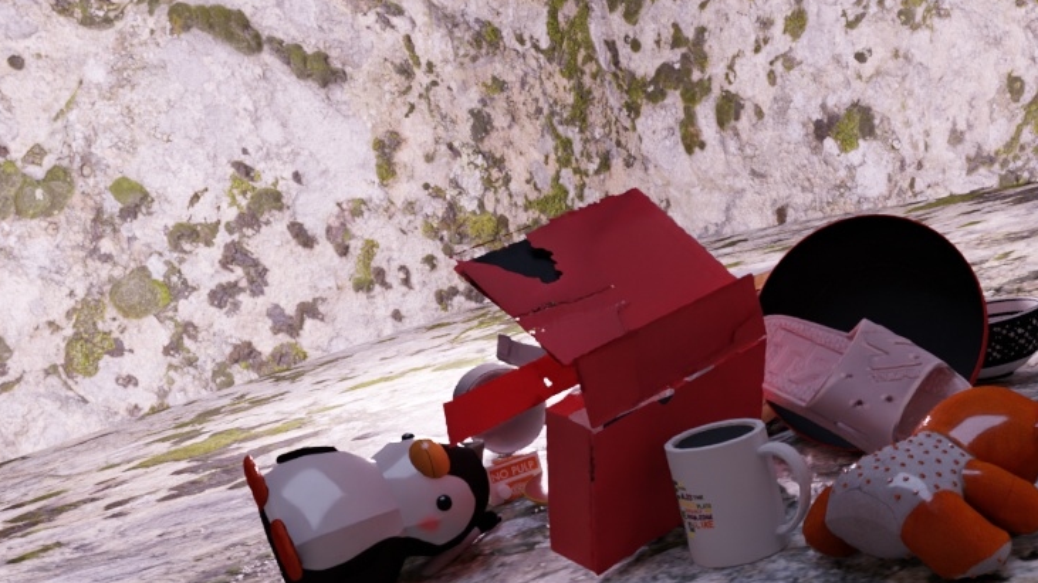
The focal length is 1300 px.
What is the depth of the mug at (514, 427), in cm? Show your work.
Edges: (469, 370), (526, 446)
Real span ≈ 9.7 cm
Span in pixels = √((526 - 469)² + (446 - 370)²) = 95 px
Depth = focal length × real span / span in pixels = 1300 × 9.7 / 95 = 132.7 cm
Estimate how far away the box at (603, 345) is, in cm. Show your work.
Edges: (600, 198), (597, 573)
Real span ≈ 28.9 cm
Span in pixels = √((600 - 597)² + (573 - 198)²) = 375 px
Depth = focal length × real span / span in pixels = 1300 × 28.9 / 375 = 100.2 cm
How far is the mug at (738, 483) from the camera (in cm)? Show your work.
Edges: (724, 420), (760, 559)
Real span ≈ 10.5 cm
Span in pixels = √((760 - 724)² + (559 - 420)²) = 144 px
Depth = focal length × real span / span in pixels = 1300 × 10.5 / 144 = 94.8 cm
